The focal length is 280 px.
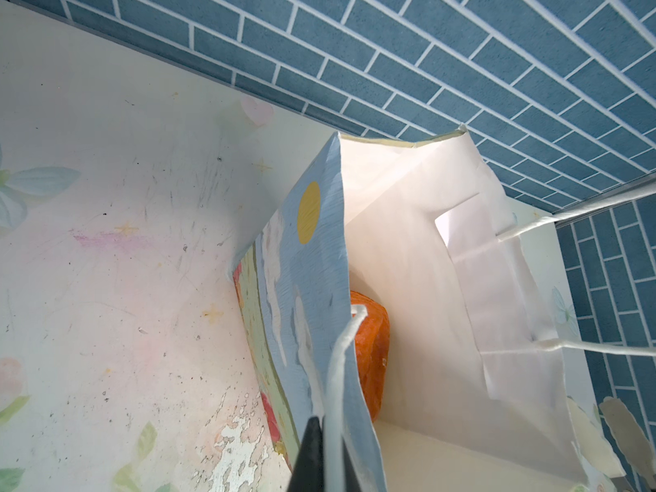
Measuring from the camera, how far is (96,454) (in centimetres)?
25.0

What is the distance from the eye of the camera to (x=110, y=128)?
360 mm

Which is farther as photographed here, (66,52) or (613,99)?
(613,99)

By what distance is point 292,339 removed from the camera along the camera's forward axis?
7.06 inches

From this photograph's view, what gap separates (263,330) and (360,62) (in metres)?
0.398

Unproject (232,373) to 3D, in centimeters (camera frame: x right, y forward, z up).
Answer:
(-11.7, 32.4, -14.6)

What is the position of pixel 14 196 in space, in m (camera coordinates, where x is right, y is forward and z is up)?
(-0.340, 0.294, 0.051)

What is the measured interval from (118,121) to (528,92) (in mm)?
614

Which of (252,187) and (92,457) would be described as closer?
(92,457)

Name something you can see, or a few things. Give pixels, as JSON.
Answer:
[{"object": "thin white cord handle", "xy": [341, 351]}]

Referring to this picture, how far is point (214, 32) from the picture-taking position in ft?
1.358

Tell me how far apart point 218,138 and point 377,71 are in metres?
0.264

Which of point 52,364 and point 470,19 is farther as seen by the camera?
point 470,19

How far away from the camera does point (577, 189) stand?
701mm

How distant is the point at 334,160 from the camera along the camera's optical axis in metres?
0.134

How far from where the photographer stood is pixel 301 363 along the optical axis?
0.168 metres

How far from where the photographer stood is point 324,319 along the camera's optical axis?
0.135 metres

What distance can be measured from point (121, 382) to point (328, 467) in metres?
0.317
